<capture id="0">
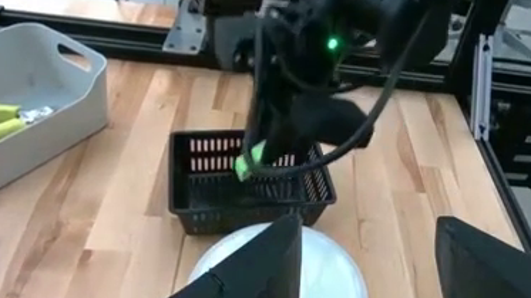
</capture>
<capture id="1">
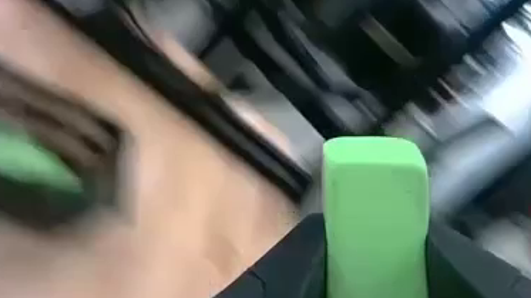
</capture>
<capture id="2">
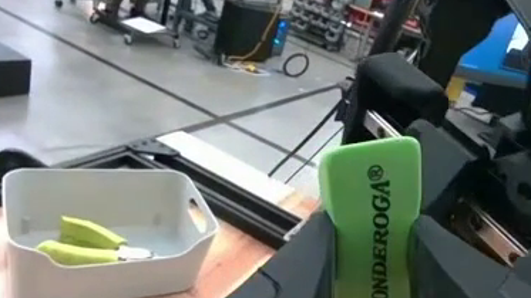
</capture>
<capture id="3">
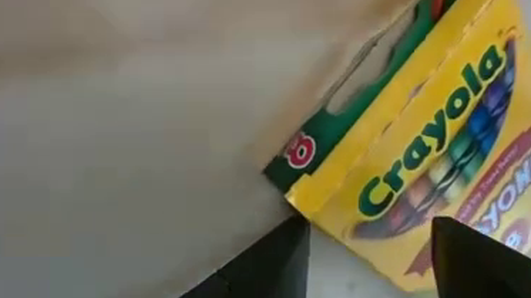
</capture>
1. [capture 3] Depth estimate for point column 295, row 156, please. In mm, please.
97 mm
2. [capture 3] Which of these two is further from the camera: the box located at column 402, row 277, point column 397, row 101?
the box located at column 402, row 277
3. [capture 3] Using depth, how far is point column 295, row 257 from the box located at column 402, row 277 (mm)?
44 mm
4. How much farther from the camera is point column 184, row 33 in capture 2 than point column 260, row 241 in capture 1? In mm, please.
3973 mm
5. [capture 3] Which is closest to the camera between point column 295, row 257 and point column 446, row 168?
point column 295, row 257
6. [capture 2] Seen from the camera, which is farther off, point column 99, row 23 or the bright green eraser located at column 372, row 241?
point column 99, row 23
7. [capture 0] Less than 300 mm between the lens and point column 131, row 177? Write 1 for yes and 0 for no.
0
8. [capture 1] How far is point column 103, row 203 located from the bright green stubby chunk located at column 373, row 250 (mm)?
355 mm
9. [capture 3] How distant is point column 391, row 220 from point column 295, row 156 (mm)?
29 mm
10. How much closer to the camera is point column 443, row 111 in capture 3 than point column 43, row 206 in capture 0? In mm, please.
377 mm
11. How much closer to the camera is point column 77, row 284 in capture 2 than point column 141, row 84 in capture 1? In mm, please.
162 mm
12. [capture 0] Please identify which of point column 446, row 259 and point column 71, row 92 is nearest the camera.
point column 446, row 259
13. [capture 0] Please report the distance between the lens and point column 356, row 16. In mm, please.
332 mm
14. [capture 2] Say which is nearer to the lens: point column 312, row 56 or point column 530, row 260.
point column 530, row 260
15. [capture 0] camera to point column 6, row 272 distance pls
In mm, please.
422 mm
